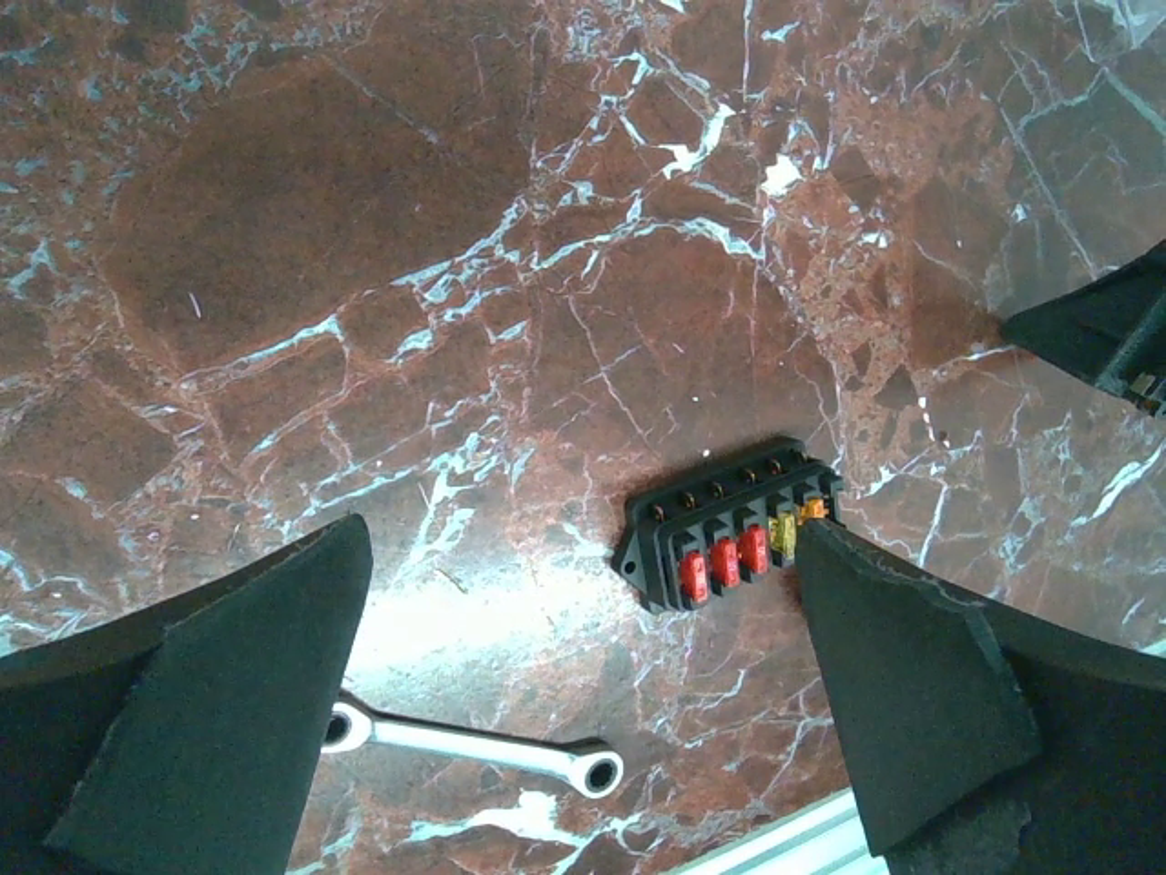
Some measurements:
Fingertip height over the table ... 113 mm
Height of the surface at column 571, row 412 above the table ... 0 mm
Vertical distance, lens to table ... 244 mm
